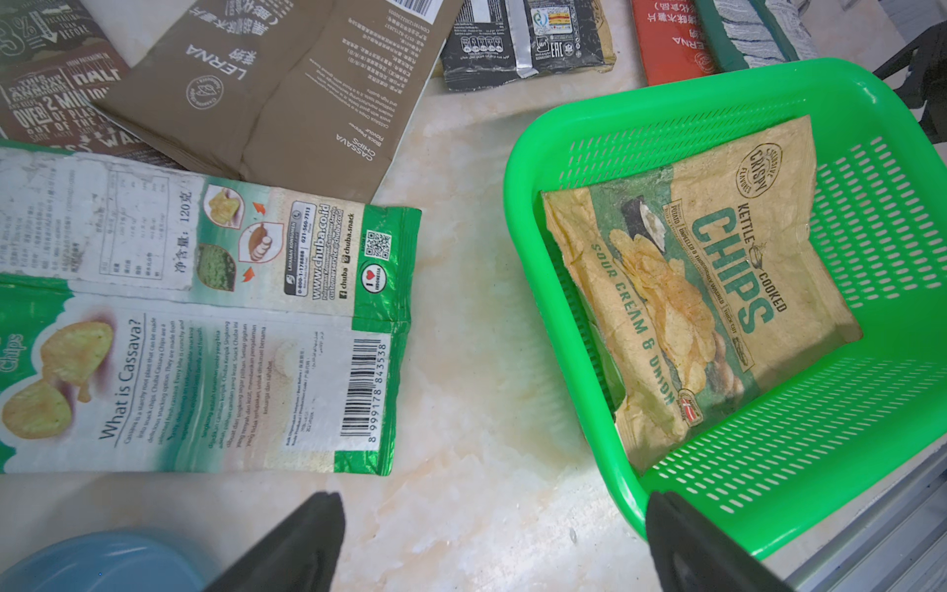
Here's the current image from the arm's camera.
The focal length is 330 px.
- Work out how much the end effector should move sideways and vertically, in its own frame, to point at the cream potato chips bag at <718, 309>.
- Right 0.20 m / down 0.04 m.
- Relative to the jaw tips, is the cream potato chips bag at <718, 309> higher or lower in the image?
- Higher.
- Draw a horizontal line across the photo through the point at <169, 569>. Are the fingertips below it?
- No.
